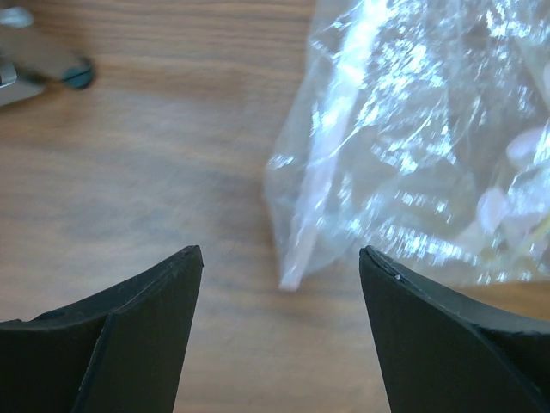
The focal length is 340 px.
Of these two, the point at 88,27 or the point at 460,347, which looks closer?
the point at 460,347

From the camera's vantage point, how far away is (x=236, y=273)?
23.6 centimetres

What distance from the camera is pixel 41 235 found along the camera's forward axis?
235 mm

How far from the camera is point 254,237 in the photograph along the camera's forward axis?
233mm

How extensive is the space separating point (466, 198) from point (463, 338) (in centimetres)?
18.3

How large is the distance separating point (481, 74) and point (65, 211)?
0.29m

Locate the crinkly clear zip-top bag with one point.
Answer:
(404, 155)

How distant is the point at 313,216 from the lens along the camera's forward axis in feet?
0.71

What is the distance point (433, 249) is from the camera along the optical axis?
22.1 cm

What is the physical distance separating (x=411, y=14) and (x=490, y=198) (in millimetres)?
127

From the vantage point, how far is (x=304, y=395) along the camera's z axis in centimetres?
24.4

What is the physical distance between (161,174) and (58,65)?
0.279 ft

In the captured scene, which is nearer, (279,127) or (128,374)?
(128,374)

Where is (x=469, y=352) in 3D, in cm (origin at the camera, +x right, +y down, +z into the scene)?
(3.5, 2.6, 6.2)

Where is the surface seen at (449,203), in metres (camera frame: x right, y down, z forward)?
(0.111, -0.006, 0.223)

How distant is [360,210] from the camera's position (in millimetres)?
223

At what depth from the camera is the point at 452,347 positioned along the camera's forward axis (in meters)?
0.07
